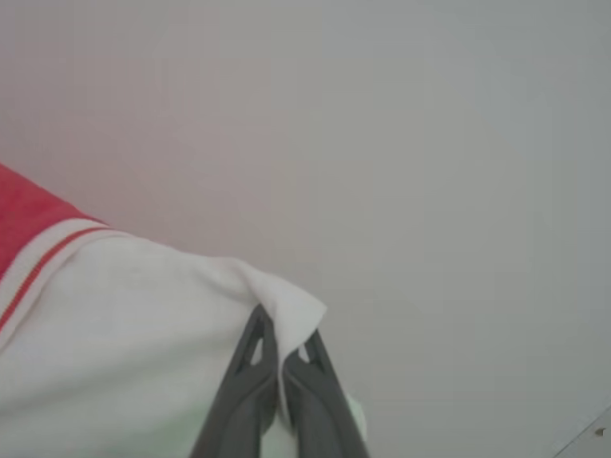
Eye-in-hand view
**Question:** Where along the depth axis is the surface at (469, 167), counting from the camera? I need it in millimeters. Roughly is fine.
**Answer:** About 295mm.

**Question:** what depth is the surface at (225, 84) at
I need it in millimeters. Roughly is fine.
**Answer:** About 280mm.

**Question:** Range to the surface at (475, 188)? I need it in millimeters. Roughly is fine.
**Answer:** About 300mm.

**Question:** Quick one: depth of the surface at (255, 92)? I need it in millimeters. Roughly is fine.
**Answer:** About 281mm.

**Question:** Looking at this photo, what's the depth of the surface at (302, 169)? I need it in millimeters. Roughly is fine.
**Answer:** About 300mm.

